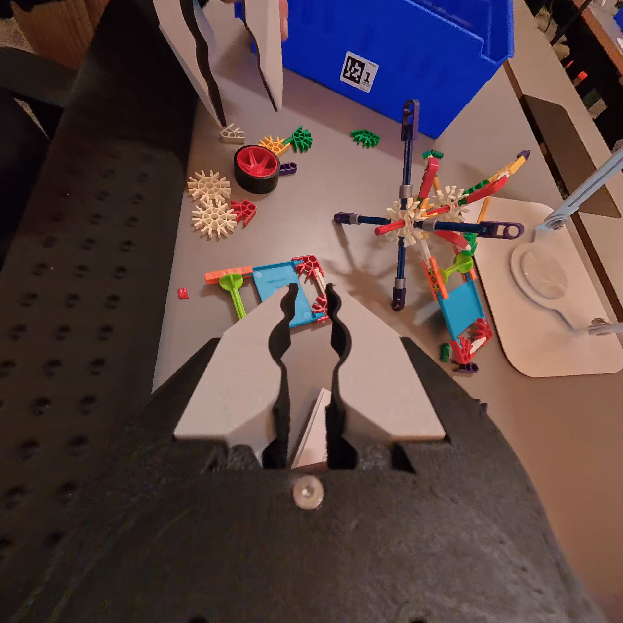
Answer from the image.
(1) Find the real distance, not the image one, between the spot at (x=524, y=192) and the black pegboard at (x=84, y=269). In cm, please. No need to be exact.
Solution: Approx. 51 cm
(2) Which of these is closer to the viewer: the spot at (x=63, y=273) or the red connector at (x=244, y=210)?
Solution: The spot at (x=63, y=273)
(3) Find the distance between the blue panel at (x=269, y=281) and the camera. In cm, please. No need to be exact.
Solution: Approx. 22 cm
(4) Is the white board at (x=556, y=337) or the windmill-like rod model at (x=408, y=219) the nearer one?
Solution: The windmill-like rod model
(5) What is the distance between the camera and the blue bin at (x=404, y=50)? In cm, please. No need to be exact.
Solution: Approx. 28 cm
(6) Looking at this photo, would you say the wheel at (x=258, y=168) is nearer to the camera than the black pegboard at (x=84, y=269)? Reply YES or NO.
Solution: NO
